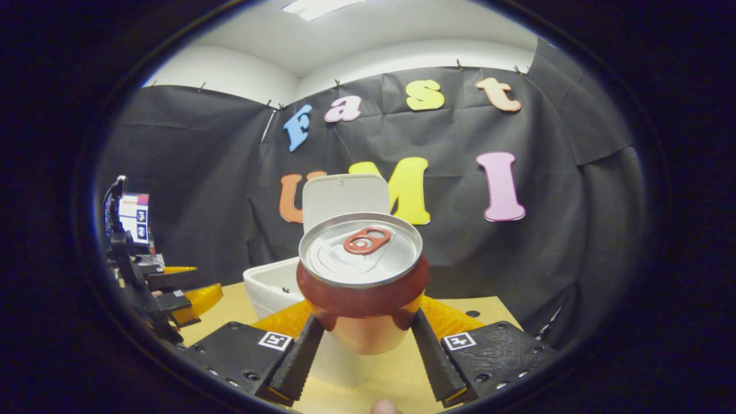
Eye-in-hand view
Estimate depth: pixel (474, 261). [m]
Approximately 0.582 m
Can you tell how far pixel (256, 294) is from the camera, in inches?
Approximately 7.6 in
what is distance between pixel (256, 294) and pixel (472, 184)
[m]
Approximately 0.720 m
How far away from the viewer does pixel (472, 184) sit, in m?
Approximately 0.599 m
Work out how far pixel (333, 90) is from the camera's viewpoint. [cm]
Approximately 94.1 cm
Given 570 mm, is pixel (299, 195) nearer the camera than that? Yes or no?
No
